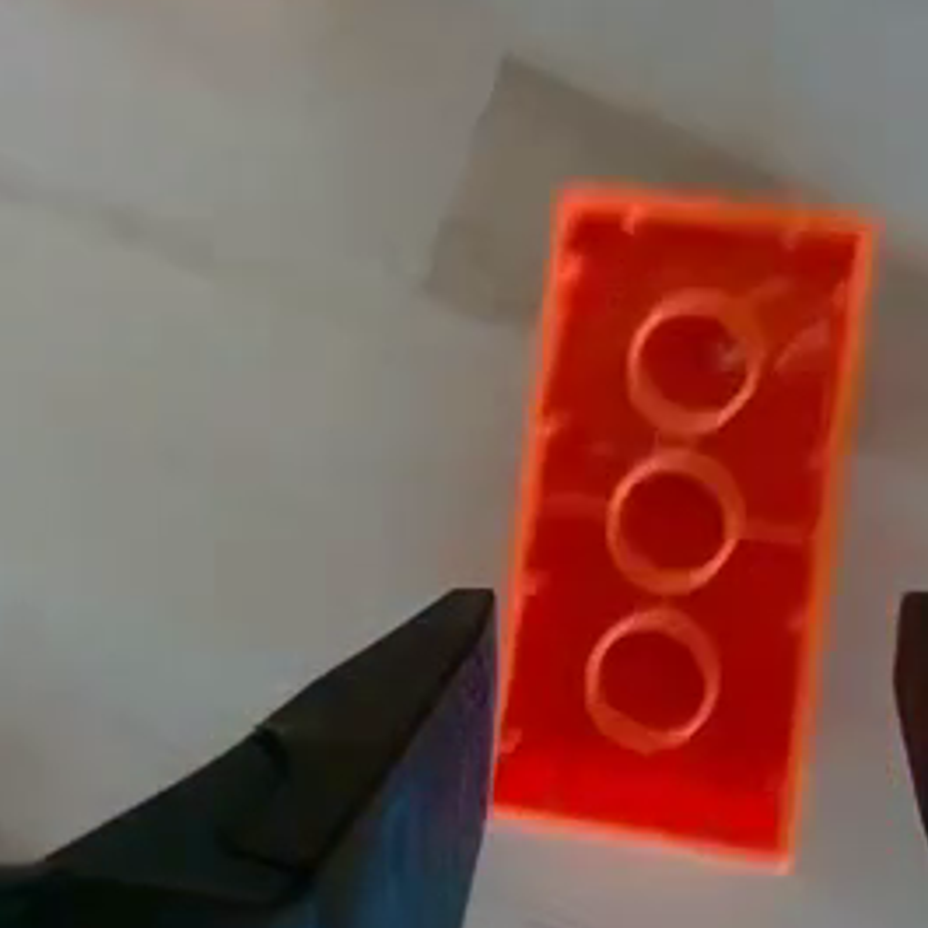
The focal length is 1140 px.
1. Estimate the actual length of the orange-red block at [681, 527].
66 millimeters
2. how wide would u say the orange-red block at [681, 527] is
33 millimeters
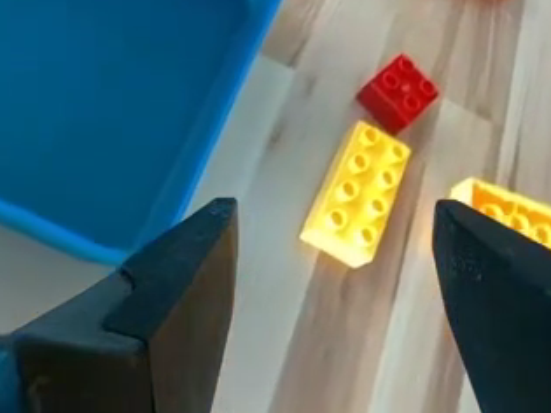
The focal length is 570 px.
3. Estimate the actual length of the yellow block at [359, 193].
67 millimeters
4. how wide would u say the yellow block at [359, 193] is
34 millimeters
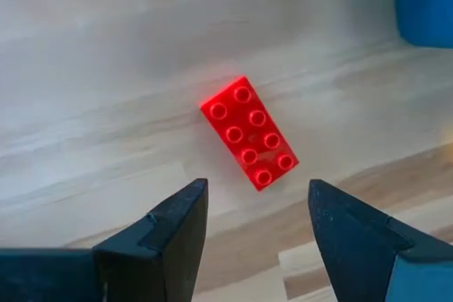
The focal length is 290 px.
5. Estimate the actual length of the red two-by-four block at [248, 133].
64 millimeters
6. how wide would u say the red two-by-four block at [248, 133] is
31 millimeters
